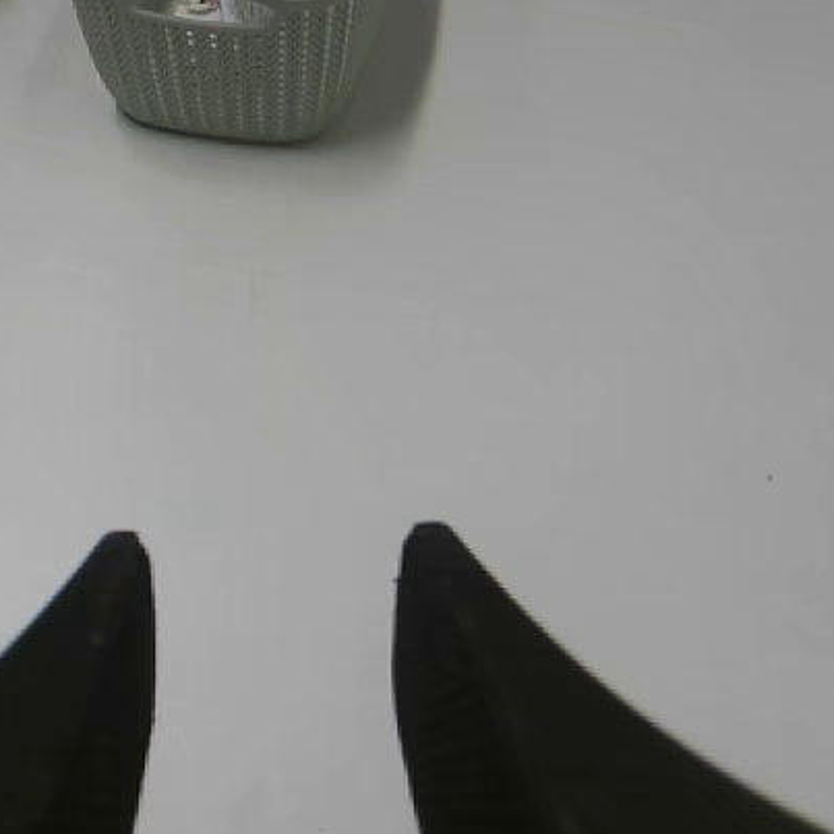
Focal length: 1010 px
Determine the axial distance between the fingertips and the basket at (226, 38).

38.0 centimetres

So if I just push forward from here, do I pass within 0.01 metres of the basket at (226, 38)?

nope

